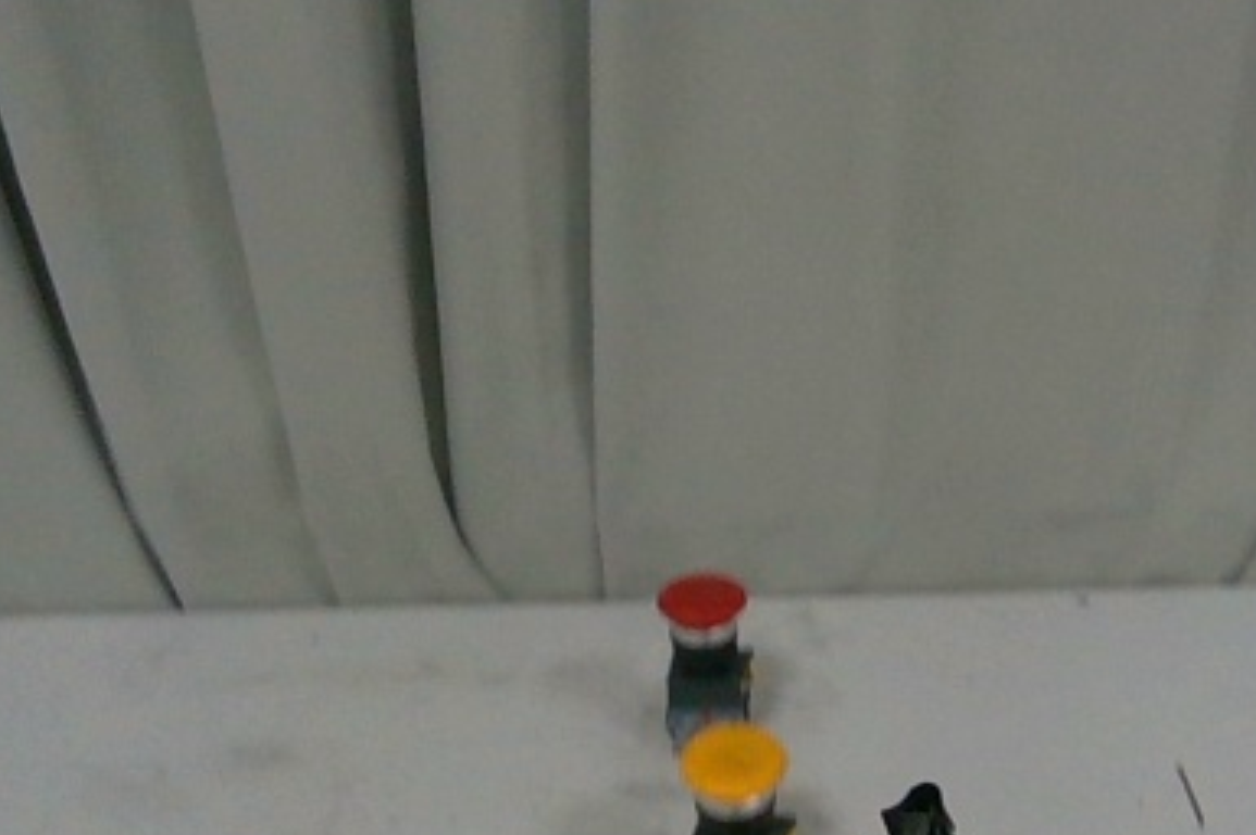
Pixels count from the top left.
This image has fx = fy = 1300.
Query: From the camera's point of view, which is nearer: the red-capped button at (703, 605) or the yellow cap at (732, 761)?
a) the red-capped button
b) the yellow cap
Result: b) the yellow cap
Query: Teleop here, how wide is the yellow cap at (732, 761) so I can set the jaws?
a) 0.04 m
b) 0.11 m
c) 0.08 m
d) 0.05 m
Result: a) 0.04 m
